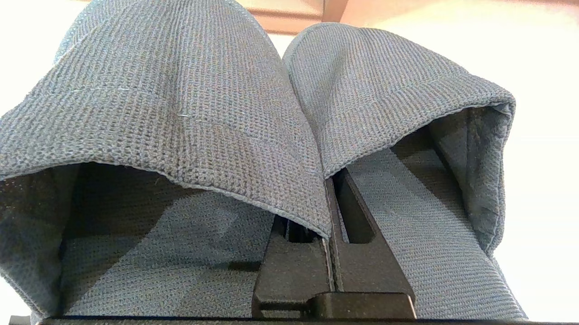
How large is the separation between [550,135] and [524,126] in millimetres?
67

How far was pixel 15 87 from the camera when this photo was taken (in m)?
0.591

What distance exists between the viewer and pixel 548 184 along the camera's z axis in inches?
25.63

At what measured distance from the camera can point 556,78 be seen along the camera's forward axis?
679mm

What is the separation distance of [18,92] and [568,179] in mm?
1203

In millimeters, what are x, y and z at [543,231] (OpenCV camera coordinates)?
(567, 155, 639)

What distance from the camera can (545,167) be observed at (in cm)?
65.5

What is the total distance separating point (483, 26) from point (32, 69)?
998mm

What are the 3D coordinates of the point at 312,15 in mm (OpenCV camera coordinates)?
(47, -295, 585)

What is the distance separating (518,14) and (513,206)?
1.501 ft

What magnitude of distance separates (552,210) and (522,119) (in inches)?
8.41

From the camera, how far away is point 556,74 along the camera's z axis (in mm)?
680

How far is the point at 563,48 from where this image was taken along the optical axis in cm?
68.6

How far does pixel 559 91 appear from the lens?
0.677m

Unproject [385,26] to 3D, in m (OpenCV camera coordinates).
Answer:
(0.217, -0.306, 0.653)

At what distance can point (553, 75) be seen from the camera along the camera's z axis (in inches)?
26.73

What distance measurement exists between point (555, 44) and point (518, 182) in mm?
347

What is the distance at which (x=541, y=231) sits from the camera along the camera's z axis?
0.638 m
